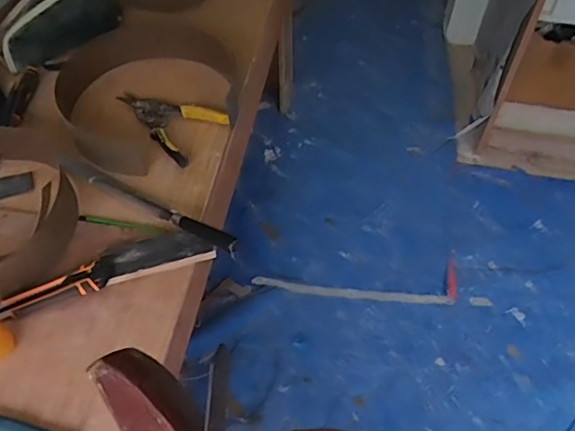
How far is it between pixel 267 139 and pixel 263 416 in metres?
0.93

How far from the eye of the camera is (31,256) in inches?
30.77

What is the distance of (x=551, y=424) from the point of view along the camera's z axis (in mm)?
1291

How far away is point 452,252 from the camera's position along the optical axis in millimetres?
1597

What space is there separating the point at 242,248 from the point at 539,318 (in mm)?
854

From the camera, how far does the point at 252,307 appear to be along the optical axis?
5.005 feet

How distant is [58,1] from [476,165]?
4.451ft

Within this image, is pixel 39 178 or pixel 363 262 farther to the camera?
pixel 363 262

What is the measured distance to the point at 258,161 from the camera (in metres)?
1.87

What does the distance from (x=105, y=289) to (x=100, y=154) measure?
0.28 meters

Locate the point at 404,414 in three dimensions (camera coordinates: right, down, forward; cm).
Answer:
(28.8, 48.7, 133.6)

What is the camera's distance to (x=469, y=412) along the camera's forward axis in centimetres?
134.0

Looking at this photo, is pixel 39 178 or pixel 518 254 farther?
pixel 518 254

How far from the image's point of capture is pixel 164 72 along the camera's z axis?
44.88 inches

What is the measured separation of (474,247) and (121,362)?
4.738 feet

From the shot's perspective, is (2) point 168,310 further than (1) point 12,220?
No

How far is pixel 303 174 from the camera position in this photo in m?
1.82

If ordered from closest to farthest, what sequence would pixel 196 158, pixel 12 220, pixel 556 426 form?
pixel 12 220 → pixel 196 158 → pixel 556 426

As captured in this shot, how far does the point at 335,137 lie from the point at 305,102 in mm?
171

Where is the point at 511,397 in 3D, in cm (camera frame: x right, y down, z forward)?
(55.3, 45.0, 134.5)

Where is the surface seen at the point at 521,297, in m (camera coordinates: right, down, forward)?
(0.647, 0.226, 1.505)

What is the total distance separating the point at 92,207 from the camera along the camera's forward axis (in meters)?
0.94

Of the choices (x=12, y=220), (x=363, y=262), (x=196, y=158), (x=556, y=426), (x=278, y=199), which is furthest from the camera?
(x=278, y=199)
